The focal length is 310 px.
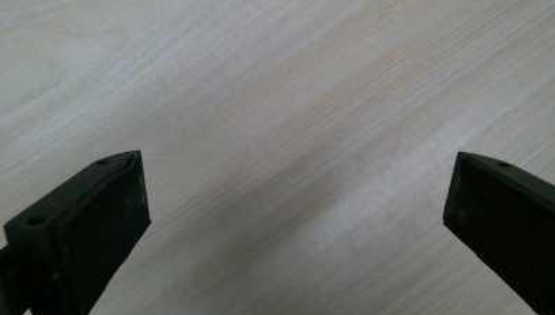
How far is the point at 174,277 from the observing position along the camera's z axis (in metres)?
0.130

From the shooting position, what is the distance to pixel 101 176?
7.1 centimetres

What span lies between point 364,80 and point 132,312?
145 millimetres

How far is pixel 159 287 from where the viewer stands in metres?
0.129

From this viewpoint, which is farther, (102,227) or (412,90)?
(412,90)

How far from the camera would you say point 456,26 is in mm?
151

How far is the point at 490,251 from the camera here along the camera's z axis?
0.259 ft

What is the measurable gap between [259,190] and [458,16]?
0.129 m

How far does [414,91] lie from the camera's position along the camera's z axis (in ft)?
0.483

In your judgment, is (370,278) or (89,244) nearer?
(89,244)

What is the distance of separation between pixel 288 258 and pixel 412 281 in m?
0.061

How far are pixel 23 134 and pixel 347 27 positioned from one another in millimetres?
148

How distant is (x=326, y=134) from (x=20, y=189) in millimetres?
131

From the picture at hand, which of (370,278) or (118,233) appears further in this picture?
(370,278)

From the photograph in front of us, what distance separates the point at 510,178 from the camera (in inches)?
2.87

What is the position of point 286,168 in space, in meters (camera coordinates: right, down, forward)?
(0.004, 0.005, 0.138)

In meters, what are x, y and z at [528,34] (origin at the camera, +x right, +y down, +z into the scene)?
(0.127, -0.062, 0.156)

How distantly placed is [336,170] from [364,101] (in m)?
0.035

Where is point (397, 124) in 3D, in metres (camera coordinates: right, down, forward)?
(0.056, -0.016, 0.146)

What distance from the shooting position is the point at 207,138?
13.4 cm

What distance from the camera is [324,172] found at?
140 mm
